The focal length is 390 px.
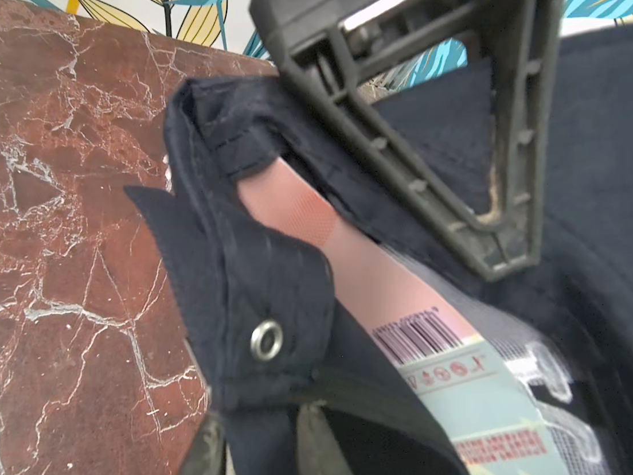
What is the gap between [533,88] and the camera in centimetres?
9.4

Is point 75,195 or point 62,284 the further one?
point 75,195

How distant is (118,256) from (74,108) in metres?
0.180

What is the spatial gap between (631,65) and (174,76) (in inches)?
19.55

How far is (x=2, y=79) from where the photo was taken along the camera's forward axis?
35.8cm

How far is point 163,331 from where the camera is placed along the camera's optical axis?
328 millimetres

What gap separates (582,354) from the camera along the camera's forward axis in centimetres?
12.1

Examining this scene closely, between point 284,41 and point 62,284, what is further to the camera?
point 62,284

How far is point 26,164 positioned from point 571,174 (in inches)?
16.23

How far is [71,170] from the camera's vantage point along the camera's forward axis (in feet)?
1.154

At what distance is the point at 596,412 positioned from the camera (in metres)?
0.123

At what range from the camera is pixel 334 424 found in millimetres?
96

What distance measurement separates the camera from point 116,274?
329 mm

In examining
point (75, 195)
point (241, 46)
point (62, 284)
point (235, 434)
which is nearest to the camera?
point (235, 434)

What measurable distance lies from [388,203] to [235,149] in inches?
1.72

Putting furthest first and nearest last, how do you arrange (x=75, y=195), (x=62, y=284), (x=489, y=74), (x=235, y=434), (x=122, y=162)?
1. (x=122, y=162)
2. (x=75, y=195)
3. (x=62, y=284)
4. (x=489, y=74)
5. (x=235, y=434)

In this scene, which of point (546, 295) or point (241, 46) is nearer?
point (546, 295)

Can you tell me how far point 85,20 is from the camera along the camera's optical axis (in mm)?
457

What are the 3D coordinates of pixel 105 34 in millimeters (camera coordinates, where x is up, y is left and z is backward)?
(253, 283, -462)

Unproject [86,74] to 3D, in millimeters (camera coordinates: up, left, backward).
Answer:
(182, 277, -416)

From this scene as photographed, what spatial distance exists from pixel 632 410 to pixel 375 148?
9.1 cm

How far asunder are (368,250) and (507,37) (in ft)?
0.195

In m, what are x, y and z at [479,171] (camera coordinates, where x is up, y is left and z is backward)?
(0.016, -0.041, -0.107)
